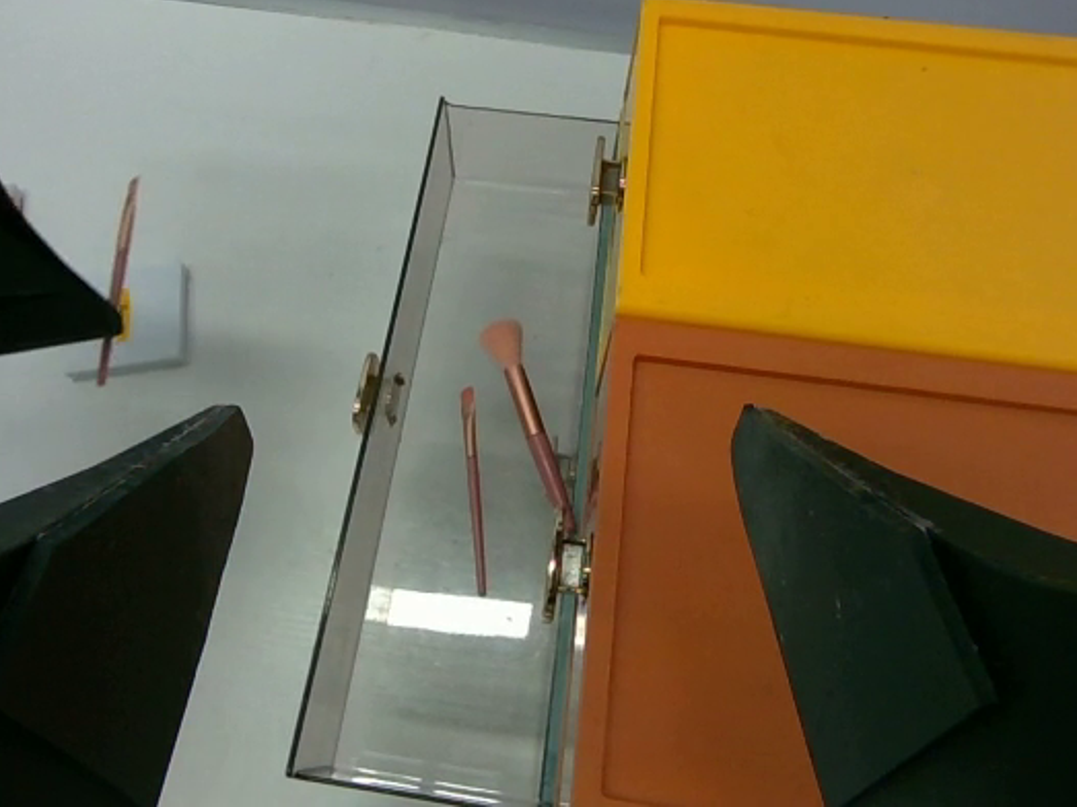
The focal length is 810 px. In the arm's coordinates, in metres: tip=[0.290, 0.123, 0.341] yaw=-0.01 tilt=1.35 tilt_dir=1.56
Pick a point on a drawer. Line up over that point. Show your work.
Drawer: pixel (439, 692)
Where the gripper would land: (495, 640)
Offset right in the picture ≈ -0.030 m
Offset up in the picture ≈ -0.026 m
Picture right, in the arm's axes = (cos(yaw), sin(yaw)) = (cos(-0.01), sin(-0.01)) = (1.000, -0.010)
Picture up, in the arm's axes = (-sin(yaw), cos(yaw)) = (0.010, 1.000)
Move = offset right × picture right + offset up × picture up = -0.030 × (1.000, -0.010) + (-0.026) × (0.010, 1.000) = (-0.030, -0.026) m
Target = tip + move = (0.290, 0.123) + (-0.030, -0.026) = (0.260, 0.097) m
Distance to move = √((-0.030)² + (-0.026)²) = 0.040 m
Lined up to begin with (within 0.02 m)? 0.040 ≥ 0.02, so no
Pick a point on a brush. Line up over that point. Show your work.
Brush: pixel (503, 338)
Where the gripper would land: (495, 640)
Offset right in the picture ≈ 0.006 m
Offset up in the picture ≈ 0.141 m
Picture right, in the arm's axes = (cos(yaw), sin(yaw)) = (cos(-0.01), sin(-0.01)) = (1.000, -0.010)
Picture up, in the arm's axes = (-sin(yaw), cos(yaw)) = (0.010, 1.000)
Move = offset right × picture right + offset up × picture up = 0.006 × (1.000, -0.010) + 0.141 × (0.010, 1.000) = (0.007, 0.141) m
Target = tip + move = (0.290, 0.123) + (0.007, 0.141) = (0.297, 0.264) m
Distance to move = √(0.007² + 0.141²) = 0.141 m
Lined up to begin with (within 0.02 m)? 0.141 ≥ 0.02, so no
